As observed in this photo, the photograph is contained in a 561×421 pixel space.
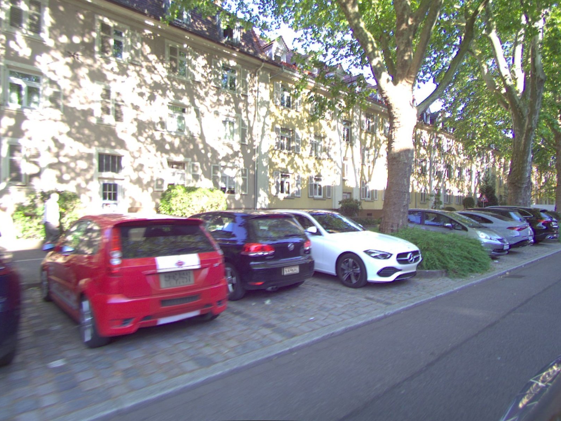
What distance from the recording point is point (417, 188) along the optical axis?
121 feet

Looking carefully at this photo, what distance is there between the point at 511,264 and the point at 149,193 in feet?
48.4

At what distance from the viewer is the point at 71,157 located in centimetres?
1445

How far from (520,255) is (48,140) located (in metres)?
18.0

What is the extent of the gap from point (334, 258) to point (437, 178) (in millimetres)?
36864

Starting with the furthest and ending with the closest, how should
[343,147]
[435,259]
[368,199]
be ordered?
[368,199]
[343,147]
[435,259]

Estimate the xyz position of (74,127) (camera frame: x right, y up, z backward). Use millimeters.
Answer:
(-8918, 3442, -14510)

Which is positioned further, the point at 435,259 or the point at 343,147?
the point at 343,147

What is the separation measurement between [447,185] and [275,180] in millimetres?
27756

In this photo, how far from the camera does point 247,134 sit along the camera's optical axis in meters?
21.0

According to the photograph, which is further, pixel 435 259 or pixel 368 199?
pixel 368 199

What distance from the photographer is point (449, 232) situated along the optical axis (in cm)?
1026

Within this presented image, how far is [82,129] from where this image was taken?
48.3ft

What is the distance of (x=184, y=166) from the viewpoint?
1865 cm

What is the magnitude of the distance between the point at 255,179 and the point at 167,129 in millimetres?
6100

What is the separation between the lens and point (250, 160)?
21.3m

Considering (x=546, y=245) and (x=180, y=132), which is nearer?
(x=546, y=245)

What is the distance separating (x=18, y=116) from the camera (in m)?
13.1

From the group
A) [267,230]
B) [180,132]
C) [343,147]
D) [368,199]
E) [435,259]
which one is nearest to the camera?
[267,230]

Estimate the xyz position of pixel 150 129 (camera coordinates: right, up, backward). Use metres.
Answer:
(-6.47, 3.86, -16.87)

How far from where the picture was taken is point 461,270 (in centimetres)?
831

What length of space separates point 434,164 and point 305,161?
812 inches

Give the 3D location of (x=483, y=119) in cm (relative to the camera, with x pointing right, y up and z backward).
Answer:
(1780, 776, -3162)
